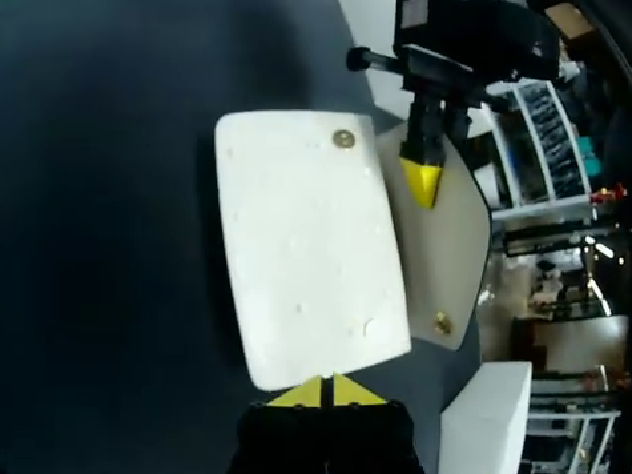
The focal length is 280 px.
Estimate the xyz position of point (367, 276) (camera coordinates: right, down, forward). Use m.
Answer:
(0.038, 0.028, 0.203)

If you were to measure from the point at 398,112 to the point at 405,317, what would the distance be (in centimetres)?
41.2

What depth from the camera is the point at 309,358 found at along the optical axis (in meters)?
0.180

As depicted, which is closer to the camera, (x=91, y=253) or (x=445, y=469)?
(x=91, y=253)

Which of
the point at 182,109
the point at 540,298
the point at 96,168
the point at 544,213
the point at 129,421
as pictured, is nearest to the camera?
the point at 129,421

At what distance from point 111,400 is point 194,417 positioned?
2.75 inches

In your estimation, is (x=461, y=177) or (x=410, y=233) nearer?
(x=461, y=177)

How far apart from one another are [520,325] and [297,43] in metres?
4.642

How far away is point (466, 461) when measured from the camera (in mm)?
350

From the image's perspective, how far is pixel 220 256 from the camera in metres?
0.224

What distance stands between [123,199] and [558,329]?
15.378ft

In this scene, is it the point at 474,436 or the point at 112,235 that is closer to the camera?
the point at 112,235

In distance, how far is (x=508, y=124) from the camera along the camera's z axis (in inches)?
85.56

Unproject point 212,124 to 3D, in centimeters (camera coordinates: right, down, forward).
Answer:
(-9.8, -10.9, 24.1)

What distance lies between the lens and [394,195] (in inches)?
9.41

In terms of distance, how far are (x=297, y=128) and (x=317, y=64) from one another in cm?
24.1

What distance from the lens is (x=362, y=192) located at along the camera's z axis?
212mm

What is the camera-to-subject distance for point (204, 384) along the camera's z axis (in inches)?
7.38

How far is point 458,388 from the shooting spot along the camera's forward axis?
482 millimetres

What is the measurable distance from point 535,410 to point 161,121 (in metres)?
3.549

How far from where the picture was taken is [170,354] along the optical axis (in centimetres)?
17.8

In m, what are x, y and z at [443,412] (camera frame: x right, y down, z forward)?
(0.245, 0.329, 0.422)

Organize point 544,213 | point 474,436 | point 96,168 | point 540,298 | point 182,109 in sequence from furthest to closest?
1. point 540,298
2. point 544,213
3. point 474,436
4. point 182,109
5. point 96,168
